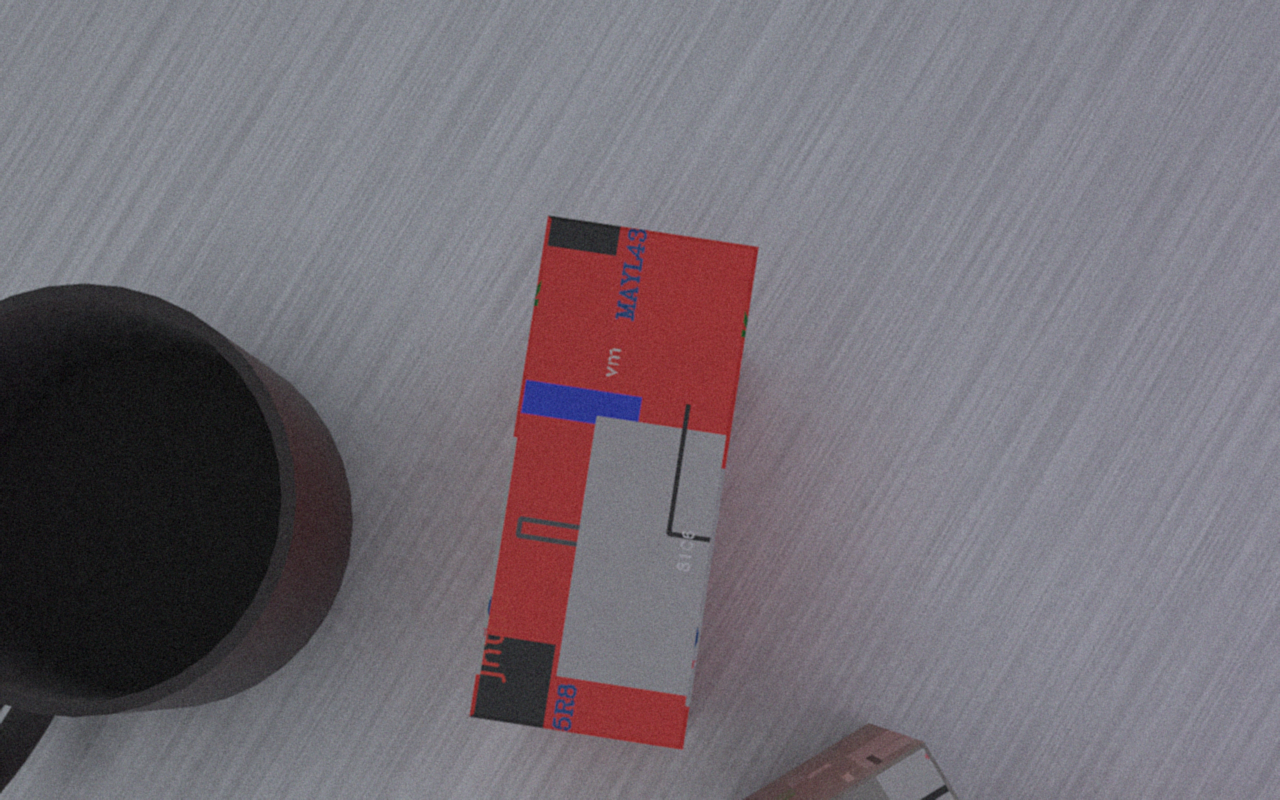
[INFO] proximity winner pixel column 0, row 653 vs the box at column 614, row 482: The box at column 614, row 482.
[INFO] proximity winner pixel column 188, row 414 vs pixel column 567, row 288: Pixel column 567, row 288.
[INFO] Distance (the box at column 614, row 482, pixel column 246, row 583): 19.8 centimetres.
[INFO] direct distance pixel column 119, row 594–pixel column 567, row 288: 21.5 centimetres.
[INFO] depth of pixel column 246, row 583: 70.9 centimetres.
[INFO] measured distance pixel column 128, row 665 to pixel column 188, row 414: 6.1 centimetres.
